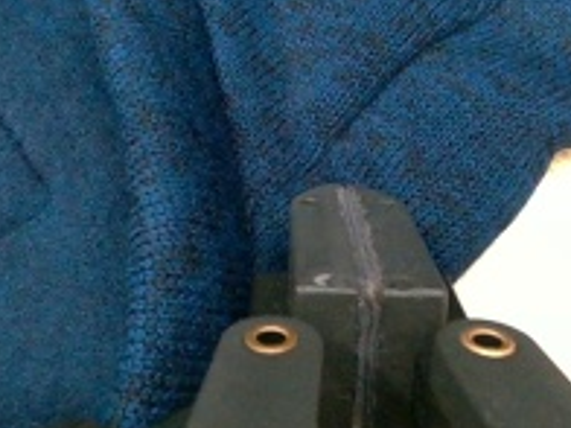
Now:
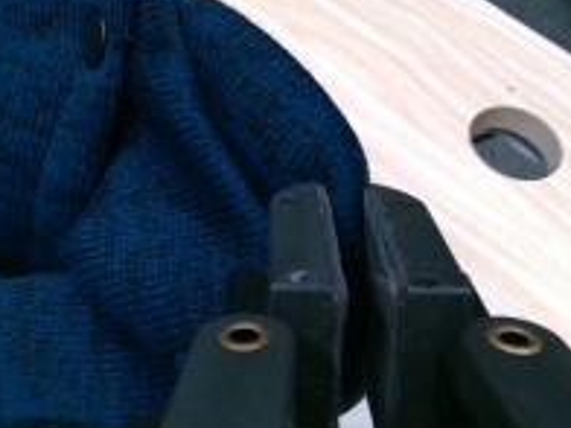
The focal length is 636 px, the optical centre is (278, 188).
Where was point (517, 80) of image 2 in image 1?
out of view
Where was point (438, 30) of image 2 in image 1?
out of view
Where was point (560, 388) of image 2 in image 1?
on the gripper
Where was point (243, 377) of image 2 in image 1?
on the gripper
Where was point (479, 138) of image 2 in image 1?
out of view
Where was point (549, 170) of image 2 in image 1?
out of view
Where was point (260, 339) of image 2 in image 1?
on the gripper
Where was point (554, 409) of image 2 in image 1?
on the gripper
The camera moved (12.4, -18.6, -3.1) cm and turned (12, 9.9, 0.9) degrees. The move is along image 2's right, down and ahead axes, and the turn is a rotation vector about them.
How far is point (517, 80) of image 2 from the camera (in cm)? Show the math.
Match in image 1: out of view, so can't triangulate
Depth by eye ≈ 36.5 cm
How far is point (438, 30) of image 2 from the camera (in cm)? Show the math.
Match in image 1: out of view, so can't triangulate
Depth by eye ≈ 38.2 cm
